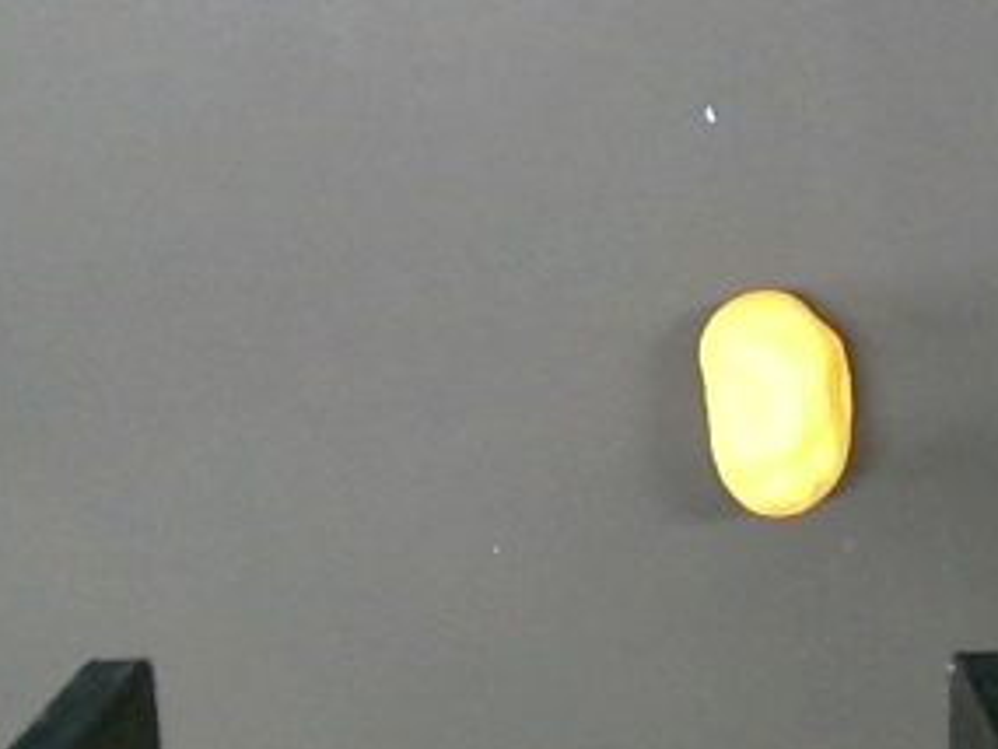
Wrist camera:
Q: How long is the potato at pixel [775, 400], measured along its longest visible side?
A: 9.5 cm
Q: Is the breadth of the potato at pixel [775, 400] smaller than 3.1 cm?
A: no
